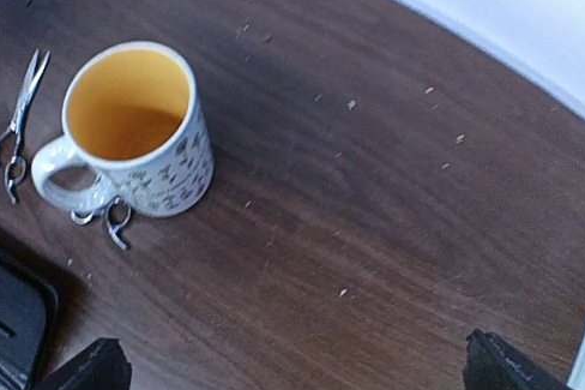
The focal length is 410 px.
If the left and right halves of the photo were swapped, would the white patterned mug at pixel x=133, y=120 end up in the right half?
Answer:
Yes.
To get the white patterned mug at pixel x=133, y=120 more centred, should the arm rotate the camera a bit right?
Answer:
No.
